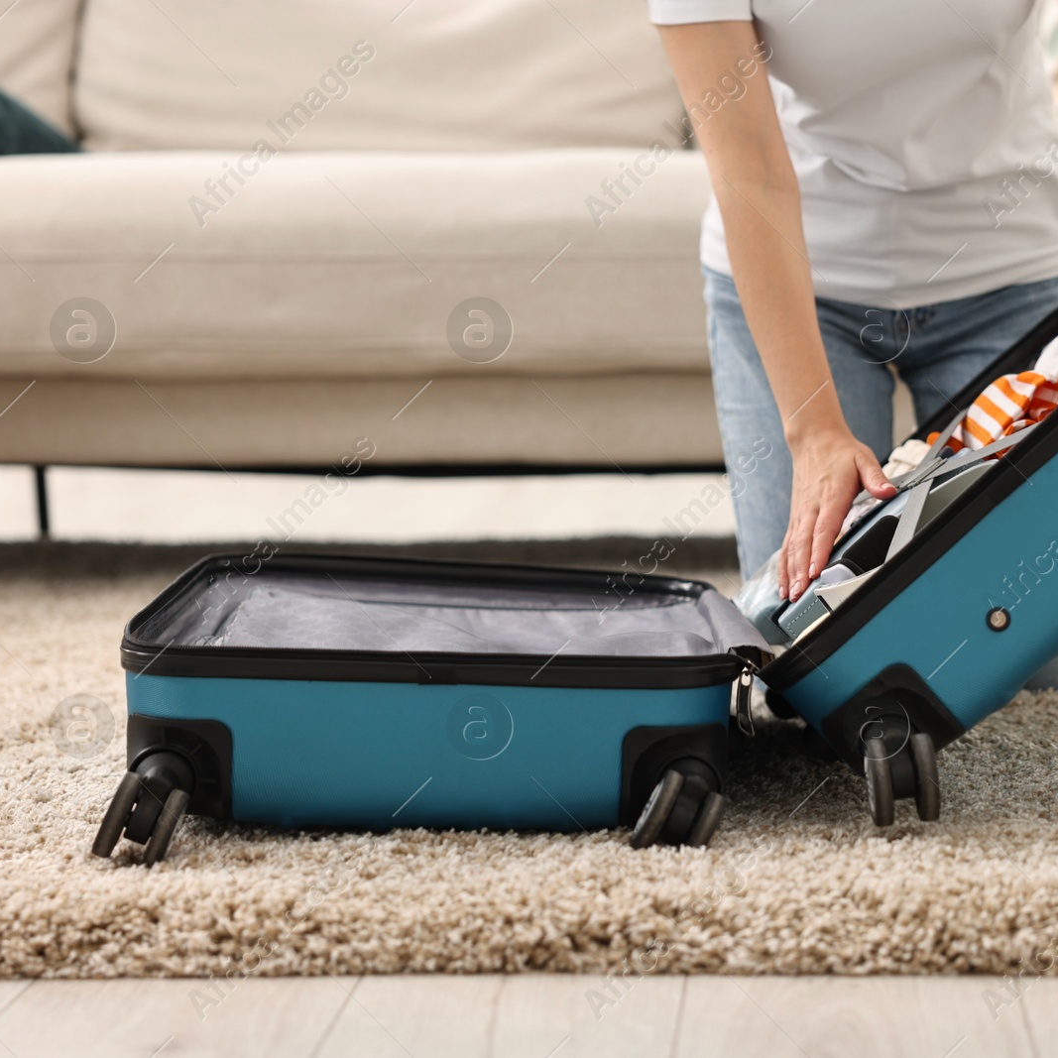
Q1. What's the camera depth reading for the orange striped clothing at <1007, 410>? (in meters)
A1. 1.24

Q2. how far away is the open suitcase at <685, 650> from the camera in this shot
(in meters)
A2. 1.18

